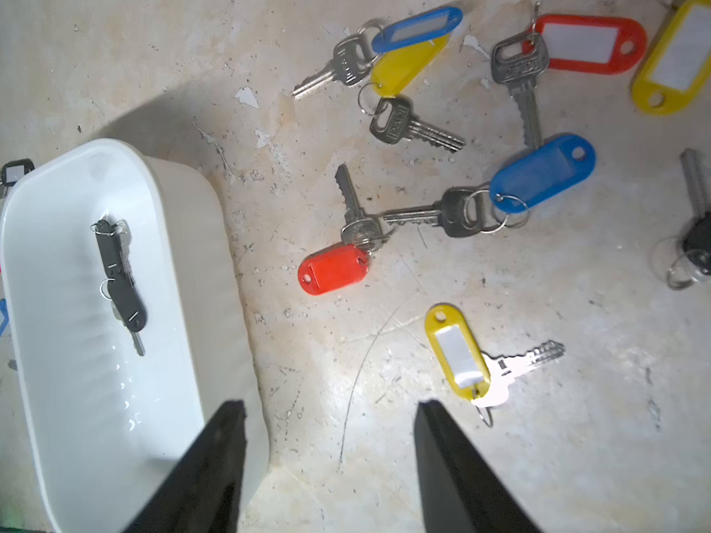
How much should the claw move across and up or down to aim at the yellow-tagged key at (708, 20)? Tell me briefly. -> Jog 6.4 inches to the right and 3.6 inches up.
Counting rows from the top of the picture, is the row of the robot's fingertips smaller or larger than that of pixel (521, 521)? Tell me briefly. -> The row number is smaller for the robot's fingertips.
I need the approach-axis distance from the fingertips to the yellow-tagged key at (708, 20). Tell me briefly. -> 4.2 inches along the approach axis.
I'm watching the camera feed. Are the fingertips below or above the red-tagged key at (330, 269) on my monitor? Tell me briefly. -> The fingertips appear below the red-tagged key at (330, 269) in the photo.
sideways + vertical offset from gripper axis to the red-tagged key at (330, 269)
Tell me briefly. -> It's 0.3 inches to the right and 1.4 inches down.
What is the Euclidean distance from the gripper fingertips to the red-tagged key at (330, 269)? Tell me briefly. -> My estimate: 5.0 inches.
